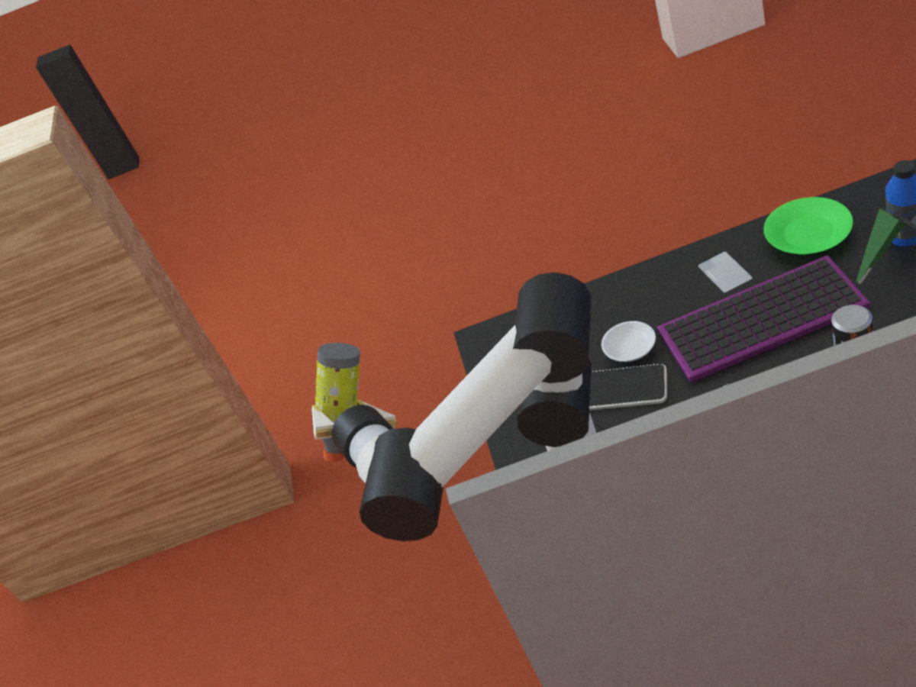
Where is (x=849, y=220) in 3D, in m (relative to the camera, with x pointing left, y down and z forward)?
(-0.647, -0.203, 1.823)

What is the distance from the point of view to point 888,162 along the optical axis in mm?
2877

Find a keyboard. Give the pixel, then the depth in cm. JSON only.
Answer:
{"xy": [759, 317], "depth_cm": 173.5}

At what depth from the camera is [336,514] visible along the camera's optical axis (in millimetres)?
2603

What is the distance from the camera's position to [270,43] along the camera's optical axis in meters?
4.460

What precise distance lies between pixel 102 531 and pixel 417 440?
1.479m

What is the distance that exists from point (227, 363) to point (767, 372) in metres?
2.290

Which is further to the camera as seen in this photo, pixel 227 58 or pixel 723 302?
pixel 227 58

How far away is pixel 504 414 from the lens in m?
1.402

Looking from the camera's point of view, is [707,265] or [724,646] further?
[707,265]

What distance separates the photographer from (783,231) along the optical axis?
6.142 ft

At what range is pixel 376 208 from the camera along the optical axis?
11.257 feet

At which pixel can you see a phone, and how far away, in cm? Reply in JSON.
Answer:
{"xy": [628, 387], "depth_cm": 172.8}

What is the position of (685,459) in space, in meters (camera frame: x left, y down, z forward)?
(-0.220, 0.111, 1.062)

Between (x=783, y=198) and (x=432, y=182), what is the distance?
3.560 ft

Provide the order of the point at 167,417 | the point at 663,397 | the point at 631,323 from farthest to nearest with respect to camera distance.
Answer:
the point at 167,417, the point at 631,323, the point at 663,397

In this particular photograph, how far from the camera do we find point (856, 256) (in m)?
1.788

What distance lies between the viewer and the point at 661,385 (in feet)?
5.610

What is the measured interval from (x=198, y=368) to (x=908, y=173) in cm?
143.5
